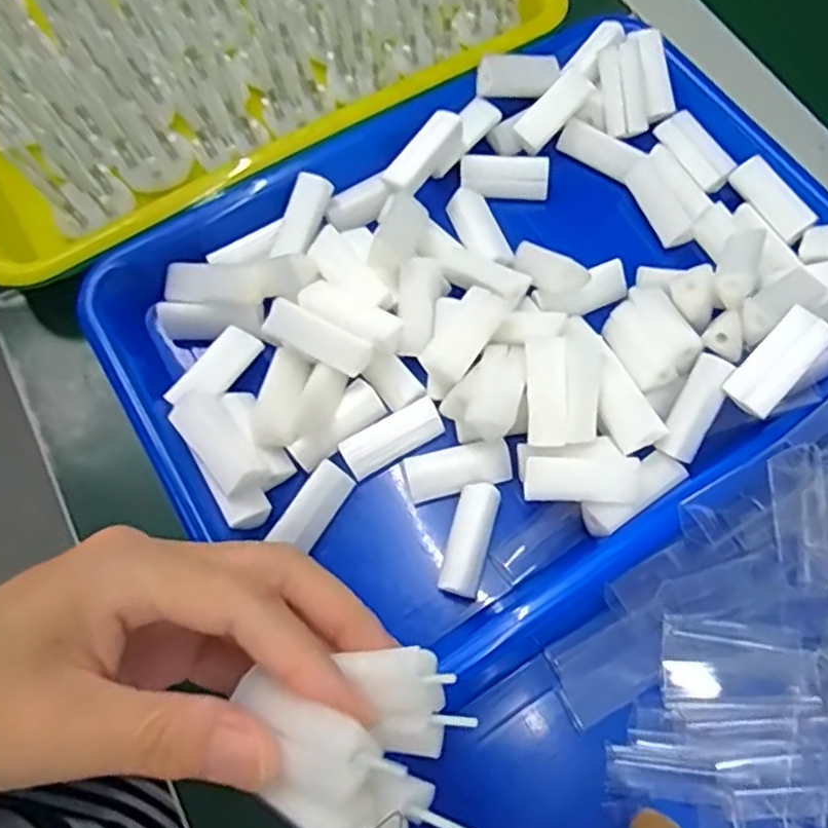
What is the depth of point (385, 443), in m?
0.304
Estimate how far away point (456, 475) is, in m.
0.302
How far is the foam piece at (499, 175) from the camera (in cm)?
36.3
